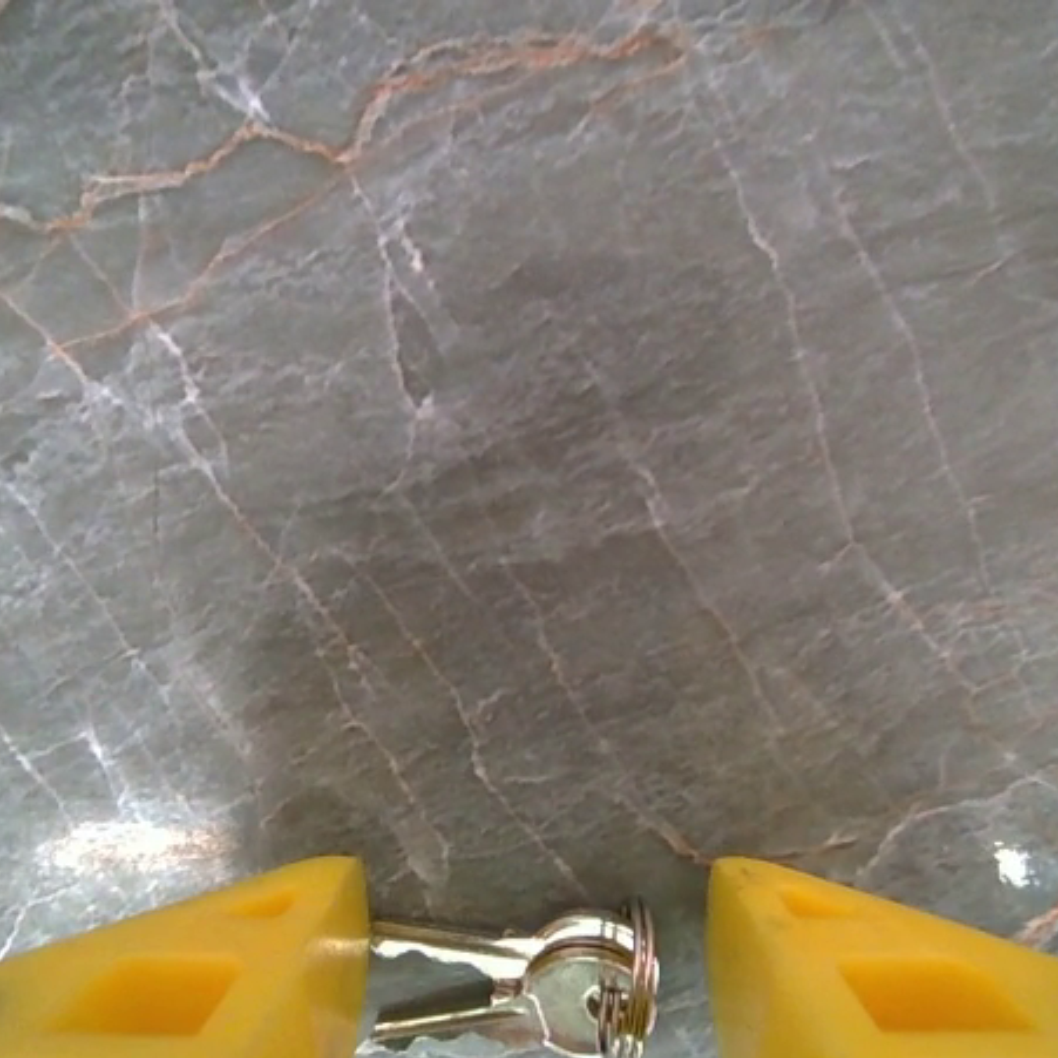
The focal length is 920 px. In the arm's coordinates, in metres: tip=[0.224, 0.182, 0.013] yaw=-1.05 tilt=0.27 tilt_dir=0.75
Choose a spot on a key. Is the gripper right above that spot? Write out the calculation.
Key: pixel (514, 981)
Spot straight below the gripper: (539, 893)
Gap right in the picture ≈ -0.002 m
Gap up in the picture ≈ -0.009 m
Picture right, in the arm's axes = (cos(yaw), sin(yaw)) = (cos(-1.05), sin(-1.05)) = (0.498, -0.867)
Picture up, in the arm's axes = (-sin(yaw), cos(yaw)) = (0.867, 0.498)
Move = gap right × picture right + gap up × picture up = -0.002 × (0.498, -0.867) + (-0.009) × (0.867, 0.498) = (-0.009, -0.003) m
New position = tip + move = (0.224, 0.182) + (-0.009, -0.003) = (0.215, 0.179) m
Length of the move = √((-0.009)² + (-0.003)²) = 0.009 m
Lined up (within 0.02 m)? 0.009 < 0.02, so yes
